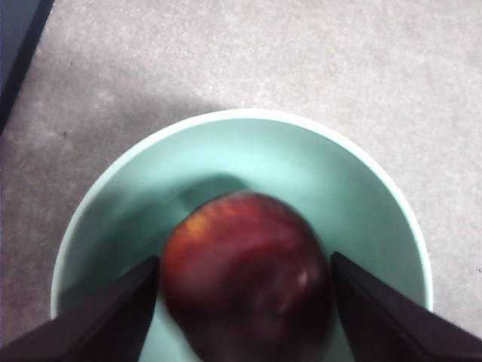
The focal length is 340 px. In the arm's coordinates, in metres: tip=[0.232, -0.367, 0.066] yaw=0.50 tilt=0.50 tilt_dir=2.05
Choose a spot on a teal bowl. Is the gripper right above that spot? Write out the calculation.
Teal bowl: at (241, 151)
Going straight down, the gripper lands at: (249, 263)
Error right in the image ≈ -0.003 m
Error up in the image ≈ 0.043 m
Image right, in the arm's axes = (cos(yaw), sin(yaw)) = (cos(0.50), sin(0.50)) = (0.878, 0.479)
Image up, in the arm's axes = (-sin(yaw), cos(yaw)) = (-0.479, 0.878)
Move = error right * image right + error up * image up = -0.003 * (0.878, 0.479) + 0.043 * (-0.479, 0.878) = (-0.023, 0.036) m
Goal = tip + move = (0.232, -0.367) + (-0.023, 0.036) = (0.209, -0.331) m
Length of the move = sqrt((-0.023)^2 + 0.036^2) = 0.043 m
Lined up (within 0.02 m)? 0.043 >= 0.02, so no
